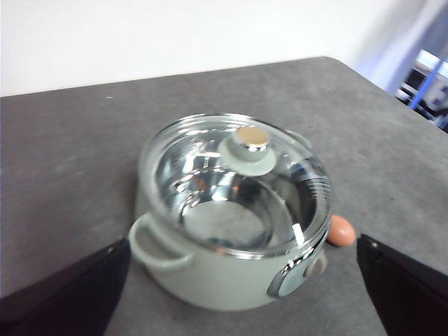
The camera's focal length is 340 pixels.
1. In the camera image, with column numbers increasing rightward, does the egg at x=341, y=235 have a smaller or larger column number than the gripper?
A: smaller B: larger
B
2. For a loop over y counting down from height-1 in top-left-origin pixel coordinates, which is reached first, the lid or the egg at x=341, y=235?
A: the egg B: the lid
A
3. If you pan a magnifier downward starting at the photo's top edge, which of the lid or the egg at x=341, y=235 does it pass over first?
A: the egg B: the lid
B
